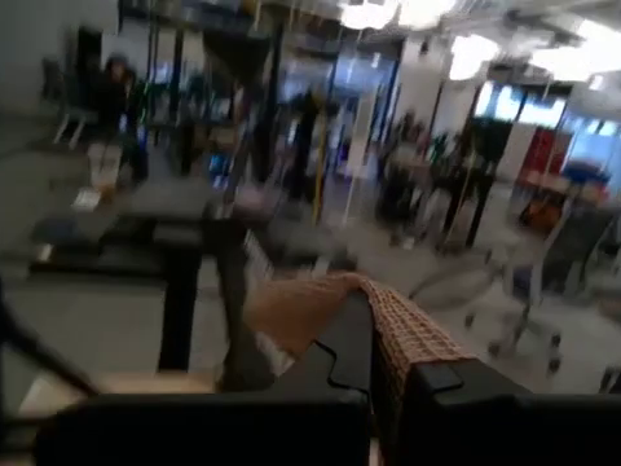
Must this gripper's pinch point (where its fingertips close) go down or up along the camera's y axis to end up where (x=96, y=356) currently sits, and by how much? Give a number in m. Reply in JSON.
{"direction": "down", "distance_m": 0.568}

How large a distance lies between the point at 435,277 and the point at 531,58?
305.0cm

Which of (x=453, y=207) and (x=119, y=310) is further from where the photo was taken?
(x=453, y=207)

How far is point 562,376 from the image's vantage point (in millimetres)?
2560

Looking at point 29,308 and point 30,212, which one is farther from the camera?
point 30,212

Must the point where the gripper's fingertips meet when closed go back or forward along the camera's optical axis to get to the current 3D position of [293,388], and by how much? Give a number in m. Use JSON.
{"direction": "back", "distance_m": 0.050}

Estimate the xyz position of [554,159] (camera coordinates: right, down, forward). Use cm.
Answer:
(291.5, -87.2, 483.7)

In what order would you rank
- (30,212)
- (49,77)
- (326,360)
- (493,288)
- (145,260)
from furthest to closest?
(49,77)
(493,288)
(30,212)
(145,260)
(326,360)

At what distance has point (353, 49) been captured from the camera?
5089mm

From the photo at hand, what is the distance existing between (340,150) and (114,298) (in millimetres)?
3241

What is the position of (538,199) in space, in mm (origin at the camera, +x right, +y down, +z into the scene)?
(2774, -399, 4929)

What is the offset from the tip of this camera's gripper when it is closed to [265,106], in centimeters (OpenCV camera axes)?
(-11.8, -31.2, 87.0)

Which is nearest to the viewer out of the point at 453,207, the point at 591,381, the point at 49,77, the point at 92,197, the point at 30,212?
the point at 92,197

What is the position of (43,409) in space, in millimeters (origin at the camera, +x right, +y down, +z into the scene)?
(-443, 293, 707)

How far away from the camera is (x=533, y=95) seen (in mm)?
4848

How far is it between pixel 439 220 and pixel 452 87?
167.3cm

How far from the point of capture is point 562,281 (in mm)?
2553

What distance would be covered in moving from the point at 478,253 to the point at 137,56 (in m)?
4.313

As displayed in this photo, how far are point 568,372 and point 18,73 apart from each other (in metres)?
6.523

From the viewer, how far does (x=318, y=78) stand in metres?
5.167

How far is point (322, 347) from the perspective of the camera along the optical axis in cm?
7.1

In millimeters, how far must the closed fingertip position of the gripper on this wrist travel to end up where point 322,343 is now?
38

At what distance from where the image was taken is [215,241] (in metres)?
0.708

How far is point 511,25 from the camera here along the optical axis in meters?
4.778

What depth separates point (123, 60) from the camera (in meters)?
4.620

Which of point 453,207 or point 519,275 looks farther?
point 453,207

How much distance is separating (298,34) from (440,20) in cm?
170.6
